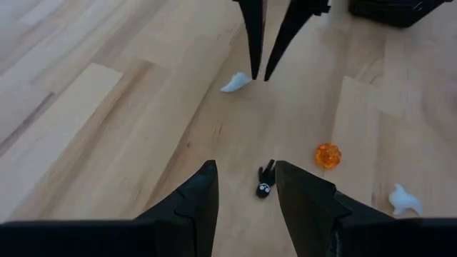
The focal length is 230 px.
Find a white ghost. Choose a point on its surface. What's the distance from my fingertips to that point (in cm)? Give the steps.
Where the fingertips would meet: at (251, 171), depth: about 11.0 cm
White ghost: at (403, 200), depth: about 20.5 cm
Forward = object depth - fingertip depth = 20.5 - 11.0 = 9.5 cm
Right of the fingertips: about 14.5 cm
Down from the fingertips: about 4.4 cm
Straight-line distance = sqrt(forward^2 + right^2 + down^2) = sqrt(9.5^2 + 14.5^2 + 4.4^2) = 17.9 cm
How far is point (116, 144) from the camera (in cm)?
21.8
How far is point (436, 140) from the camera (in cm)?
24.3
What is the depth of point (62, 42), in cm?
27.1
